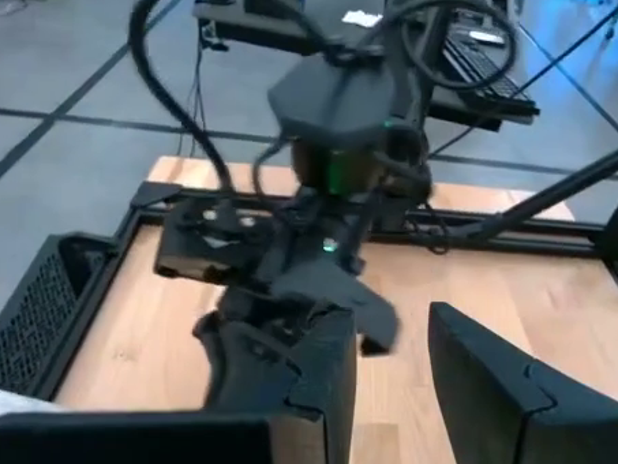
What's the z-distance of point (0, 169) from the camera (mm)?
2208 millimeters

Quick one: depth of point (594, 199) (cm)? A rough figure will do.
205 centimeters

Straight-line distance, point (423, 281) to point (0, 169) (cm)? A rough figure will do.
229 centimeters

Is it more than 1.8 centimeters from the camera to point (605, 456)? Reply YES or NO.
YES

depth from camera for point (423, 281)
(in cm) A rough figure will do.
62 centimeters

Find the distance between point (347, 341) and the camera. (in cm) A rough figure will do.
8 centimeters

